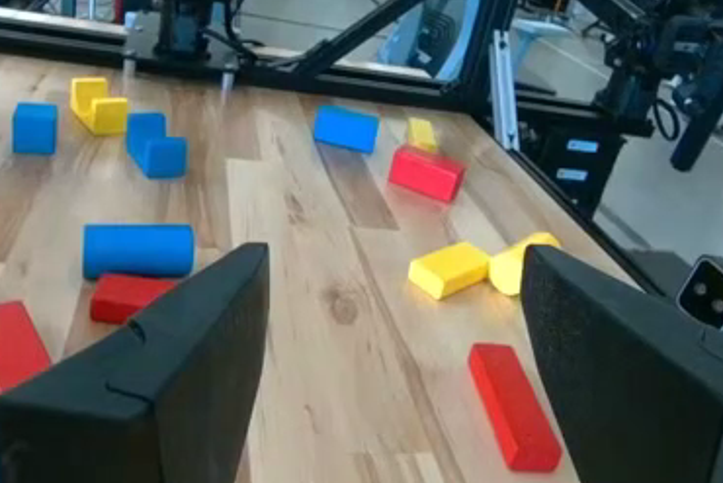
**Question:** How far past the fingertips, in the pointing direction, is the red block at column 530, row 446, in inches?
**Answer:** Roughly 5.7 in.

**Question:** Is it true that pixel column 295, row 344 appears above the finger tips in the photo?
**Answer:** No.

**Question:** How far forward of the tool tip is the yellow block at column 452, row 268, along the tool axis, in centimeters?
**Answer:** The yellow block at column 452, row 268: 29.0 cm.

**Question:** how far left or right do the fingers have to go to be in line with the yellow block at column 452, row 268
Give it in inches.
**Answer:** 2.3 in to the right, roughly.

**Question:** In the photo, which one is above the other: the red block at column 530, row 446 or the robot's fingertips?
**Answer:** The robot's fingertips appear above the red block at column 530, row 446 in the photo.

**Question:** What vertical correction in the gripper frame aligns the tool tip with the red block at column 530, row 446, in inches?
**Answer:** You'd move 6.9 in down.

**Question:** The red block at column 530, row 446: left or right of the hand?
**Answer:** Right, that's it.

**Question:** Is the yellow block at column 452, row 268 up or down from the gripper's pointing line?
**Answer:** Shift down.

